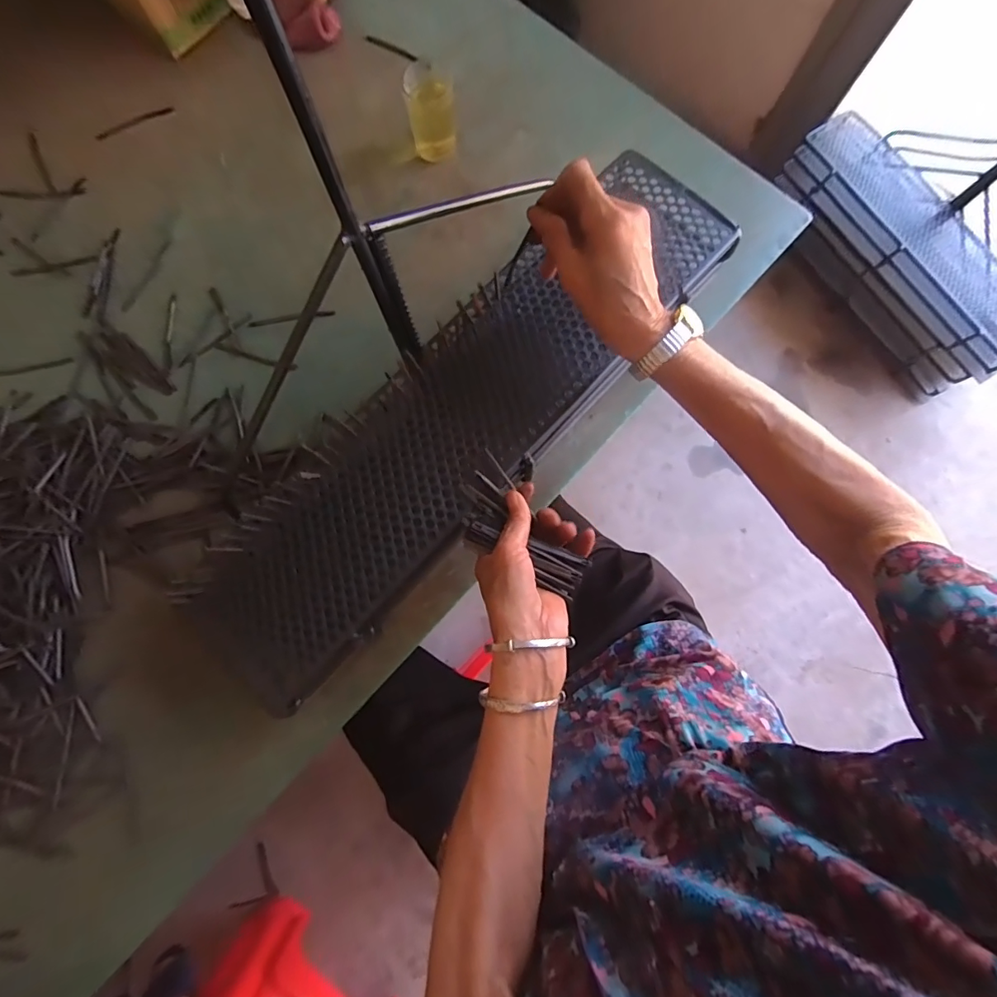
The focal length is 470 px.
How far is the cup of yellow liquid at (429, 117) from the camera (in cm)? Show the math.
Opposite edges: (420, 59), (437, 162)
Real size ≈ 12.1 cm
Size in the image = √((437 - 420)² + (162 - 59)²) = 104 px
Depth = focal length · real size / size in the image = 470 · 12.1 / 104 = 54.7 cm
